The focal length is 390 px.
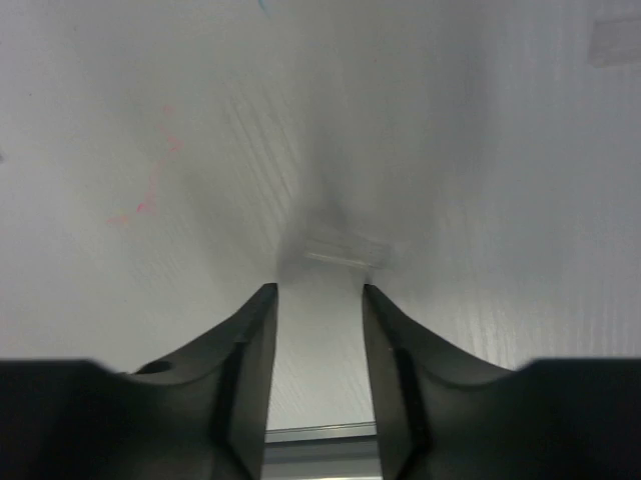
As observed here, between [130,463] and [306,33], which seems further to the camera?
[306,33]

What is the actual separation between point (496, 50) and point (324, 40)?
47mm

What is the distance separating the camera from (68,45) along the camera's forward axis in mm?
122

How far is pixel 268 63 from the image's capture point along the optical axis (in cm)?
11.6

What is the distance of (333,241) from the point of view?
0.144 m

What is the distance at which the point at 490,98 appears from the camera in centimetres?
11.2

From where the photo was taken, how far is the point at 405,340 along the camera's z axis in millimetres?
92

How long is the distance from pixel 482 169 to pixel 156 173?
111 millimetres

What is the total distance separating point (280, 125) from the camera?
0.411 feet

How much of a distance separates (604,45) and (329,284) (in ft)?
0.367

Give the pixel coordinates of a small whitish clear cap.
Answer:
(346, 250)

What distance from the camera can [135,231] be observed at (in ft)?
0.509

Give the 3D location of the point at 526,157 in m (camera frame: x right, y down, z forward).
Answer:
(0.062, -0.027, 0.119)

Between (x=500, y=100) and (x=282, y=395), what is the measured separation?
0.158 metres

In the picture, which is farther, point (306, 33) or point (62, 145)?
point (62, 145)

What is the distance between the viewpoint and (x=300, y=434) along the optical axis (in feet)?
0.686

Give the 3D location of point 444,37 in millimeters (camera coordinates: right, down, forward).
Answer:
(33, -57, 106)
